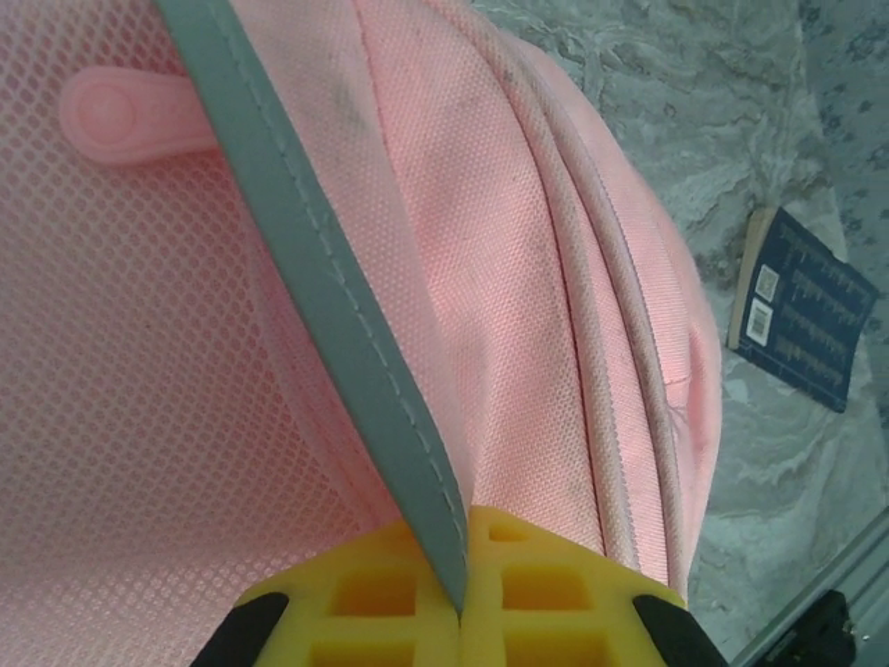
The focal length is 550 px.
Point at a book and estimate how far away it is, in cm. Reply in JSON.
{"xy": [803, 305], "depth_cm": 49.1}
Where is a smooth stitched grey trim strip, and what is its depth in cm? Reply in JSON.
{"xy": [328, 288], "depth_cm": 7.4}
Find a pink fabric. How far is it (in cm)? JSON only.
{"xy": [184, 457], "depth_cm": 10.9}
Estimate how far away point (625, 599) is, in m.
0.06
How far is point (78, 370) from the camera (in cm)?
10.5
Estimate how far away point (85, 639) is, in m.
0.11
